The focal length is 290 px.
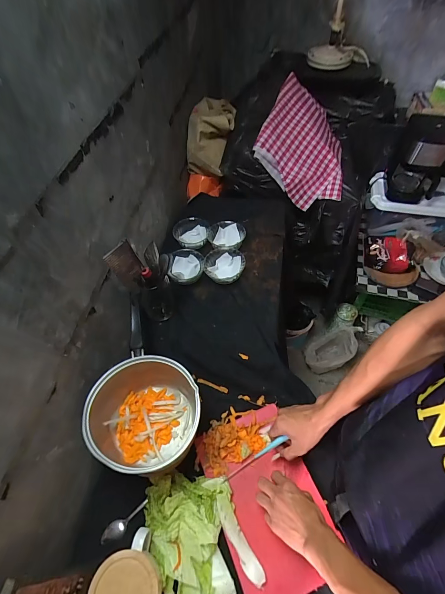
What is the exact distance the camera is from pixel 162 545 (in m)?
0.494

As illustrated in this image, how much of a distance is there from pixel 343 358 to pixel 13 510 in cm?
121.2

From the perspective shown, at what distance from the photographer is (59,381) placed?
45.7 cm

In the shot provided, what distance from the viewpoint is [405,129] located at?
1.098m

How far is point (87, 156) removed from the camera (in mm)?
479

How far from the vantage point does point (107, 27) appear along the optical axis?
48.2 cm

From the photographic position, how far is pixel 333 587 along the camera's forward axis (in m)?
0.344

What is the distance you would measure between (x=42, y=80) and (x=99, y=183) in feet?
0.560

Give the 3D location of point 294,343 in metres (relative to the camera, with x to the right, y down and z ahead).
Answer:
(0.343, 0.219, 1.382)

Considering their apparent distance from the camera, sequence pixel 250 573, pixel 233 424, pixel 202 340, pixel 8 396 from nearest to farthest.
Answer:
pixel 8 396
pixel 250 573
pixel 233 424
pixel 202 340

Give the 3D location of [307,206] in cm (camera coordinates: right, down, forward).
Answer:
(28.3, -30.2, 96.8)

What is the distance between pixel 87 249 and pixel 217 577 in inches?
22.83

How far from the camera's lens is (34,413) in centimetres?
40.9

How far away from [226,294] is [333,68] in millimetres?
1262

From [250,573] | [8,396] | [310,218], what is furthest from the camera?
[310,218]

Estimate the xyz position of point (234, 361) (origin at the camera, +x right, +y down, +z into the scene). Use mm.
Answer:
(27, 147, 668)

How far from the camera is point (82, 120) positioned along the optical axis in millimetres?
453

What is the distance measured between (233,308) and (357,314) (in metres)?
0.827

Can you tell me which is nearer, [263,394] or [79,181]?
[79,181]

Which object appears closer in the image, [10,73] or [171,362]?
[10,73]

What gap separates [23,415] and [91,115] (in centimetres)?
46.4

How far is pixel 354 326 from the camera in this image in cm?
134.7
